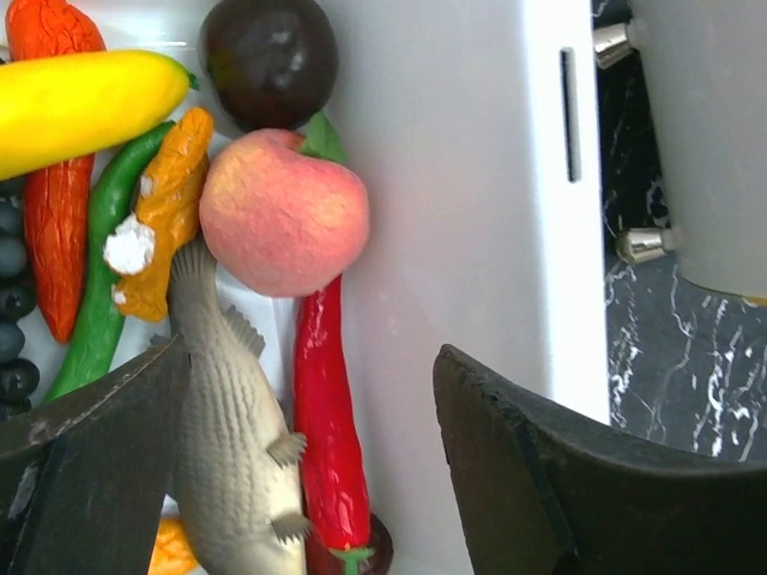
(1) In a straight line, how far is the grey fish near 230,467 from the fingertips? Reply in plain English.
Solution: The grey fish near 230,467 lies roughly 112mm from the fingertips.
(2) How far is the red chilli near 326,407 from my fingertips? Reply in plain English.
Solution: Distance from the fingertips to the red chilli near 326,407: 112mm.
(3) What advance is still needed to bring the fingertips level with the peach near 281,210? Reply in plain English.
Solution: Ignoring sideways offset, the peach near 281,210 is ahead of the fingertips along the gripper's pointing direction by 68mm.
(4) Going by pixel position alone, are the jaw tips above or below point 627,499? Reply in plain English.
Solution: In the frame, the jaw tips are above point 627,499.
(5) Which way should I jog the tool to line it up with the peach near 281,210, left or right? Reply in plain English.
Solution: Aligning the TCP with the peach near 281,210 requires a shift to the left.
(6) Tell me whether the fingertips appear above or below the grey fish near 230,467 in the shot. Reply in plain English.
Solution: The fingertips appear above the grey fish near 230,467 in the shot.
